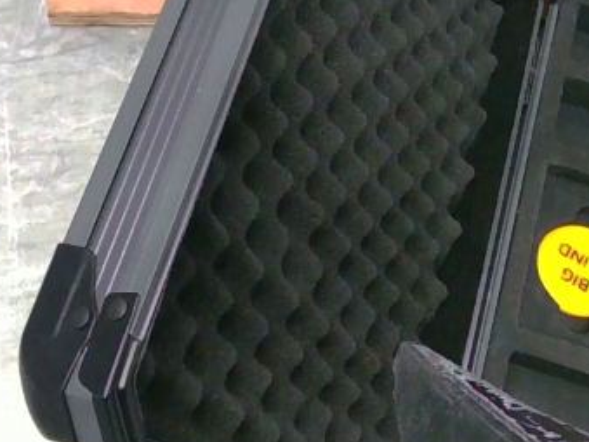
Determine the distance from the point at (195, 188) to the point at (370, 347). Report lengths in cm. Around 15.9 centimetres
Determine the distance from the point at (469, 251) to the point at (122, 70). Report lengths in cm. Around 22.0 centimetres
Determine the distance from the point at (186, 93) to the point at (82, 68). Report lengths in cm. Around 25.4 centimetres
Depth to the point at (186, 93), please. Report lengths in cm. Around 20.2 centimetres
